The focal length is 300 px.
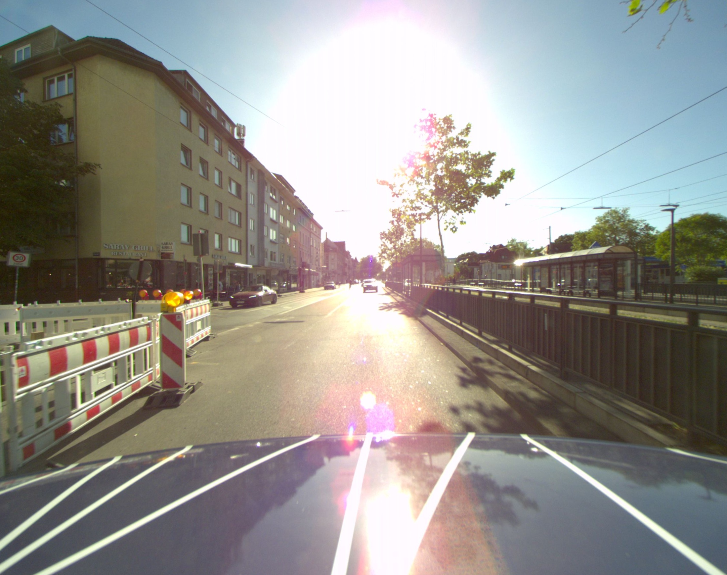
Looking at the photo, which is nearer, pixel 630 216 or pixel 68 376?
pixel 68 376

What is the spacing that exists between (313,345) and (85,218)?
18.0 m

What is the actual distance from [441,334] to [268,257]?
32.6 meters

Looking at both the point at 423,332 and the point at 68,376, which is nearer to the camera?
the point at 68,376

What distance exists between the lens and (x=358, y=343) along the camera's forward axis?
8014 millimetres

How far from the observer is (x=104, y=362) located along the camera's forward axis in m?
3.74

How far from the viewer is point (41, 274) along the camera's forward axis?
19.2 meters

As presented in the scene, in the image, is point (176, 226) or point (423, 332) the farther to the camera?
point (176, 226)

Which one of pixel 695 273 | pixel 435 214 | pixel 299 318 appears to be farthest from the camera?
pixel 695 273

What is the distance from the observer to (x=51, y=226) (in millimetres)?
18773

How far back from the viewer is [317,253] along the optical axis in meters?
67.9

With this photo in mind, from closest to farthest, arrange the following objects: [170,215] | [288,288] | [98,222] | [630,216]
[98,222], [170,215], [288,288], [630,216]

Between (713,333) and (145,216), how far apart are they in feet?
84.7

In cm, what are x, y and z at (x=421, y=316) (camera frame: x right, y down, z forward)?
(242, 118, 1225)

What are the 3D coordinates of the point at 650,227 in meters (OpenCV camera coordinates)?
(63.74, -13.22, 65.00)

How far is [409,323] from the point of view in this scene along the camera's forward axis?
1121cm

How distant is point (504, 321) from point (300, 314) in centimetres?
1153

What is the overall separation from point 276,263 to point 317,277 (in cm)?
3153

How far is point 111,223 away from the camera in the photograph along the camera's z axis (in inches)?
677

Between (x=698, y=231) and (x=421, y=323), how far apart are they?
53.4 m

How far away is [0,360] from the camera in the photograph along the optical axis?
719 cm

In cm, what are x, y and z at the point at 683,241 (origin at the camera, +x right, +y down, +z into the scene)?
(4017, -568, 3663)

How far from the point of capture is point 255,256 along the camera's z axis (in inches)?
1310
